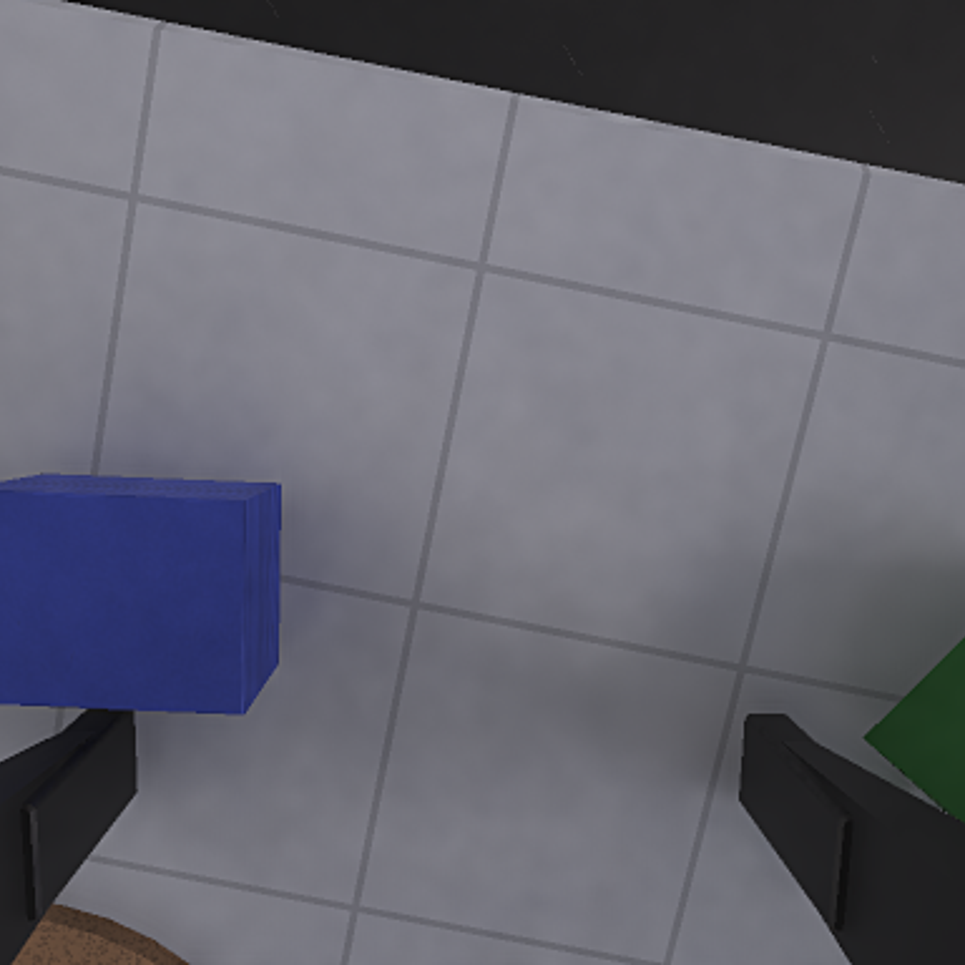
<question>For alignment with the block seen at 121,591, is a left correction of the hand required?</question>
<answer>yes</answer>
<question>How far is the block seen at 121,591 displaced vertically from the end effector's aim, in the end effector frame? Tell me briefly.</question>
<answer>Just 3.3 centimeters up.</answer>
